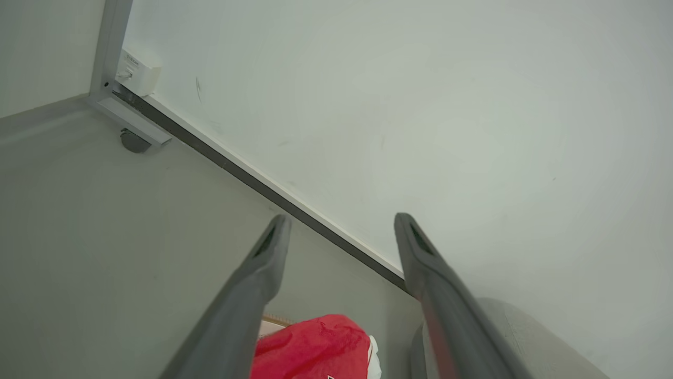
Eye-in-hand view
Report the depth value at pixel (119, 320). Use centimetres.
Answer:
Pixel (119, 320) sits about 39.8 centimeters away.
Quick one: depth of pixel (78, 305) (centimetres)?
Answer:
Depth: 37.6 centimeters.
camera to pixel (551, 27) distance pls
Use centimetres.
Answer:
Its depth is about 48.3 centimeters.
